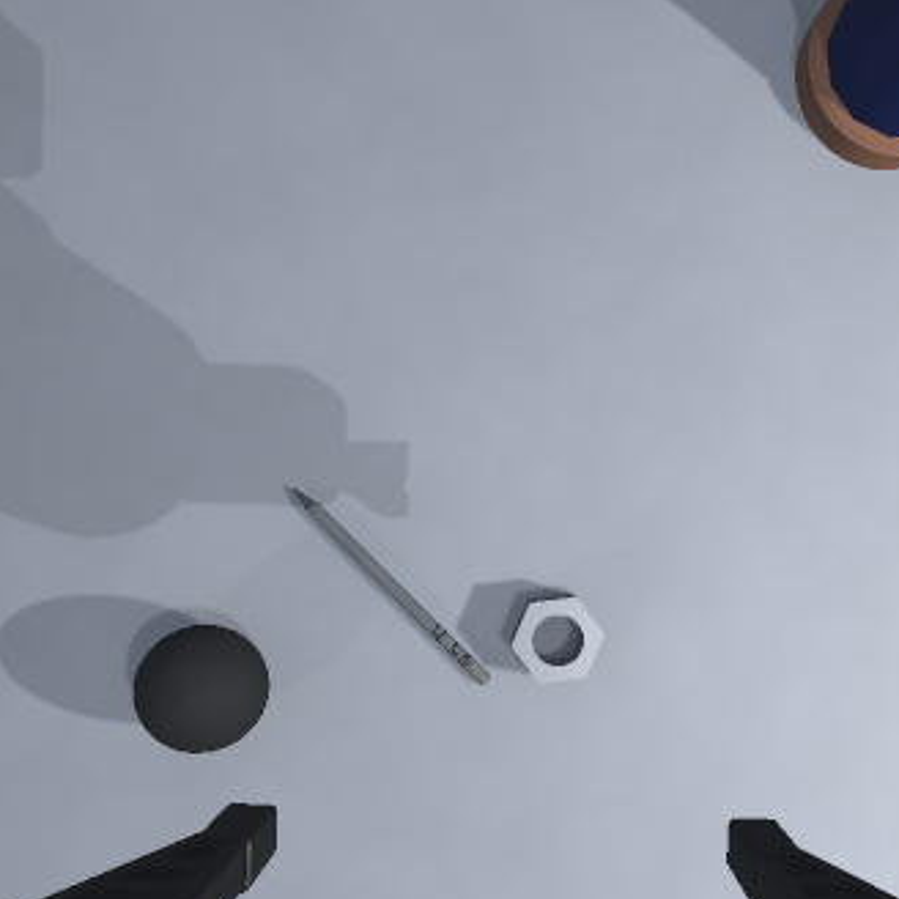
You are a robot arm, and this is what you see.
Is the gripper currently to the right of the ball near (201, 689), so that it must move left? Yes
what in-plane offset gets the end effector aligned with the pen near (393, 587) in the wrist cam view
In mm, please. Count right and down as positive. -57, -20
What distance separates the pen near (393, 587) from the camera (mm)? 406
